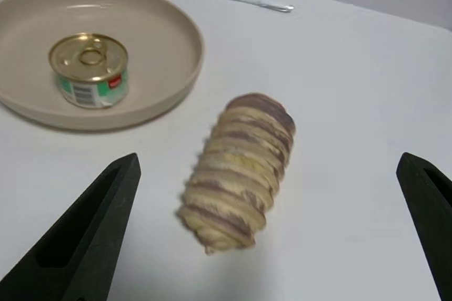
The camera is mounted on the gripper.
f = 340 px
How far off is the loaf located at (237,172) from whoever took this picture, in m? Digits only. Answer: 0.248
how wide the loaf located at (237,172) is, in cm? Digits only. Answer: 6.7
